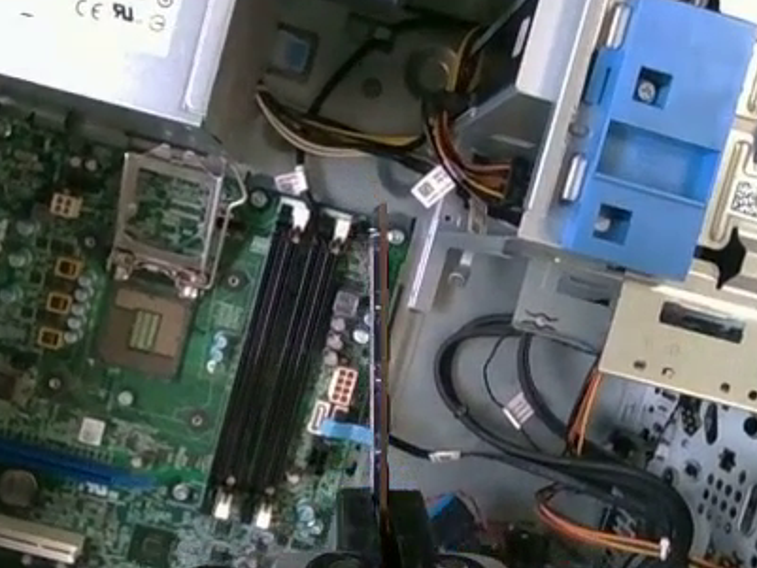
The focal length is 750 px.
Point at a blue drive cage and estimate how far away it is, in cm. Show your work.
Pixel: (661, 95)
Edges: (613, 263), (689, 4)
Span in pixels = √((689 − 613)² + (263 − 4)²) = 270 px
True span ≈ 8.2 cm
Distance = focal length × true span ÷ span in pixels = 750 × 8.2 ÷ 270 = 22.8 cm
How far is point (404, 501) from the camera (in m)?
0.153
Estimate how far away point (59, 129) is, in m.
0.372
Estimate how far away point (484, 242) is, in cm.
32.0
